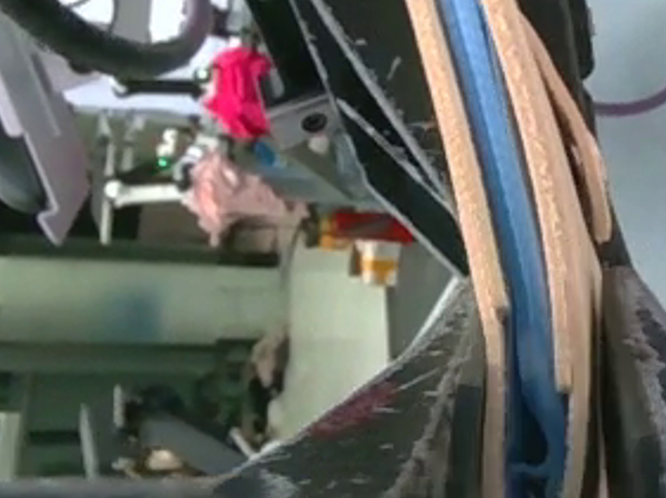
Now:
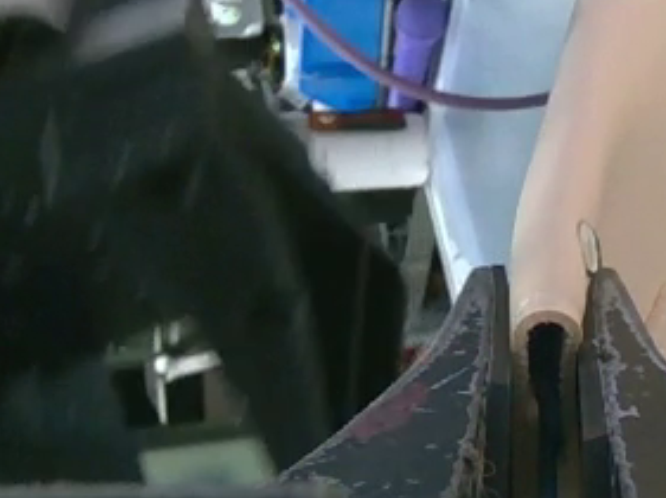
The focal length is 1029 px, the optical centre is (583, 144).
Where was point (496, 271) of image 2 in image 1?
moved
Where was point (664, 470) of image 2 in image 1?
on the gripper
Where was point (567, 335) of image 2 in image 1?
on the gripper
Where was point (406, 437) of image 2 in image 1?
on the gripper
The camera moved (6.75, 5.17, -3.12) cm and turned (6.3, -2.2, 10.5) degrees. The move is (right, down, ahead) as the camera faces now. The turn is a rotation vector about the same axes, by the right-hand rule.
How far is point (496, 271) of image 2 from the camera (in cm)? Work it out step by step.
Match in image 1: it moved, so can't triangulate
Depth ≈ 14.1 cm
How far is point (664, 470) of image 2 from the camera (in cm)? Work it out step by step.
Match in image 1: it moves with the camera, so can't triangulate
Depth ≈ 7.8 cm
